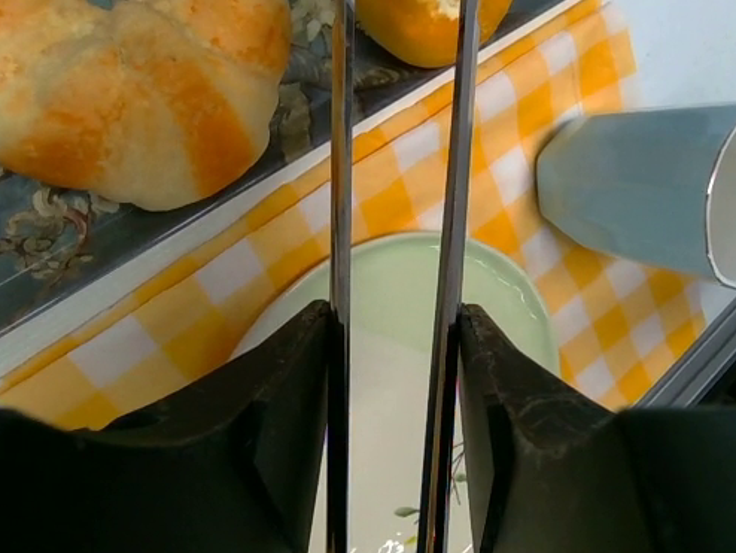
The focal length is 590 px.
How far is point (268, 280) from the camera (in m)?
0.246
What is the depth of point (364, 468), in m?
0.291
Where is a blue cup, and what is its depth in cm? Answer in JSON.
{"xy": [690, 191], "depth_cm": 24.0}
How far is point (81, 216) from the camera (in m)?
0.208
